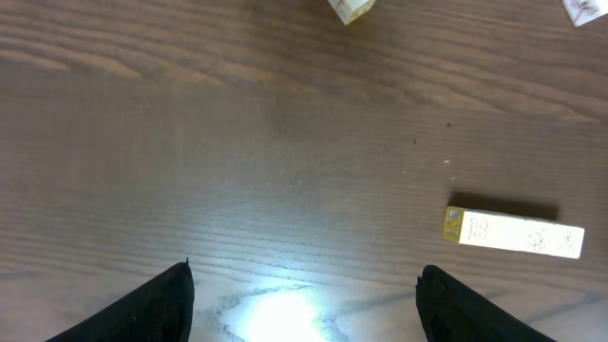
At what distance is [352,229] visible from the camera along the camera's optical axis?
295 mm

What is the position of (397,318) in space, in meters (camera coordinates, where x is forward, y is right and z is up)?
(0.304, 0.090, -0.146)

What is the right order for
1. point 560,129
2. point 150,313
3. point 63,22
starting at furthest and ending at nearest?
point 560,129 → point 63,22 → point 150,313

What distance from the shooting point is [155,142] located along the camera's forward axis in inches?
10.83

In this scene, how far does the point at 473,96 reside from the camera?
0.979 ft

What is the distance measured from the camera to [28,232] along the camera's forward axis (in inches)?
10.61

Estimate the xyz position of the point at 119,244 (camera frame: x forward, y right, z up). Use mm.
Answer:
(277, -170, -66)

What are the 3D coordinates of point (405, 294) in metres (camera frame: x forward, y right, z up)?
(0.303, 0.097, -0.122)

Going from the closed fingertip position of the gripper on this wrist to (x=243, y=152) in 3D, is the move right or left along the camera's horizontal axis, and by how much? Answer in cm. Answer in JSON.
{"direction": "left", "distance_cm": 5.7}

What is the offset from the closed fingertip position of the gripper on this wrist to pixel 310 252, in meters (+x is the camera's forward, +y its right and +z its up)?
(0.197, 0.004, -0.042)

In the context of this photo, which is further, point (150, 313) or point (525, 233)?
point (525, 233)

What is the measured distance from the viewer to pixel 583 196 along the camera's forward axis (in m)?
0.314

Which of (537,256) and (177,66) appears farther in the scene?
(537,256)

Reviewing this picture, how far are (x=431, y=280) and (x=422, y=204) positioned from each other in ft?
0.742

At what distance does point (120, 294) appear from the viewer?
0.917 ft

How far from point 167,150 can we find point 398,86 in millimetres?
221

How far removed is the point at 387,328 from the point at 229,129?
0.245 metres

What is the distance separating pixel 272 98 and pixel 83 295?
24.8cm

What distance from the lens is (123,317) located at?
6.2 centimetres

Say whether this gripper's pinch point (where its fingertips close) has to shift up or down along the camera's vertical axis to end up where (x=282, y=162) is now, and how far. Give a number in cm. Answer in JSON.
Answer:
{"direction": "up", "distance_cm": 4.2}

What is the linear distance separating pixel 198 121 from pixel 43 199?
0.152m

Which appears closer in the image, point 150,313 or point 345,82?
point 150,313

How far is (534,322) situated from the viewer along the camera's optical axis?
1.040 ft

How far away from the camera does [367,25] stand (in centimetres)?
28.6

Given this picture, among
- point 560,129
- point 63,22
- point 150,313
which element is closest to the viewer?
point 150,313

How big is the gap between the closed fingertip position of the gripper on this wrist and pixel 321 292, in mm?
217

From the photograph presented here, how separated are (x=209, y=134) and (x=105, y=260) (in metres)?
0.148
